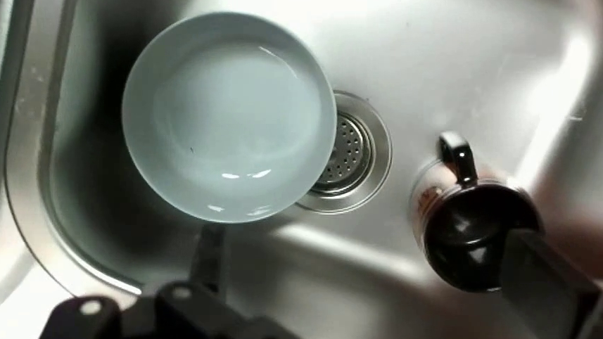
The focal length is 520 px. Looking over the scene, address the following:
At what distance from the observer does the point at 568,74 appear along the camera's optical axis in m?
0.478

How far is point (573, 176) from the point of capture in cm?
49.6

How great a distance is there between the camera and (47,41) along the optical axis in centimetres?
34.4

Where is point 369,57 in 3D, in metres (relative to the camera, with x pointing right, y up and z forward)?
(0.060, 0.101, 0.482)

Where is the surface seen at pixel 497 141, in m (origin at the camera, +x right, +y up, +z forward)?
(0.179, 0.025, 0.494)

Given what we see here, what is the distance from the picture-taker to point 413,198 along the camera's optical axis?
49.4cm

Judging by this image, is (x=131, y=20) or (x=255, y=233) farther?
(x=255, y=233)

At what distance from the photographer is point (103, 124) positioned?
433 mm

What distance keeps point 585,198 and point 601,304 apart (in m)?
0.428

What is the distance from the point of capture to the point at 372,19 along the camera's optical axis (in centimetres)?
47.4

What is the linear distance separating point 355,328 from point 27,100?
1.243 ft

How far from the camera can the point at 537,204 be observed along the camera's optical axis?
1.649 ft

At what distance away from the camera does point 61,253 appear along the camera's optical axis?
14.78 inches

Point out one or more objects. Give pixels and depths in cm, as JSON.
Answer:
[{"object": "sink", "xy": [459, 50], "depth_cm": 47.8}, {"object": "brown mug", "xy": [468, 233], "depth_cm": 41.7}, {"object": "pale bowl", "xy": [229, 116], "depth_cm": 49.4}]

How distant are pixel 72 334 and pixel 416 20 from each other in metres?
0.436

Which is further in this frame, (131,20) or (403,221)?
(403,221)

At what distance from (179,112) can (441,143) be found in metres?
0.244

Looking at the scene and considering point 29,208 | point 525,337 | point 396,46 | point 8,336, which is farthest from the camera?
point 525,337
